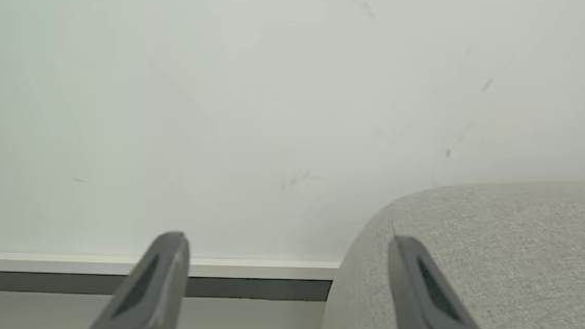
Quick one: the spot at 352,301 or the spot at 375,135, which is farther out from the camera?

spot at 375,135

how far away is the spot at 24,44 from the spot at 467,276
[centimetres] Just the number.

54.8

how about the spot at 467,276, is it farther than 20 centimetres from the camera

yep

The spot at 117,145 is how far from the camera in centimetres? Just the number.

65.5

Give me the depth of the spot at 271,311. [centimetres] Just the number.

74.8

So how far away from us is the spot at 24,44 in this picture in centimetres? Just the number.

59.8

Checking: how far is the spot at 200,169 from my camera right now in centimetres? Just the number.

67.3

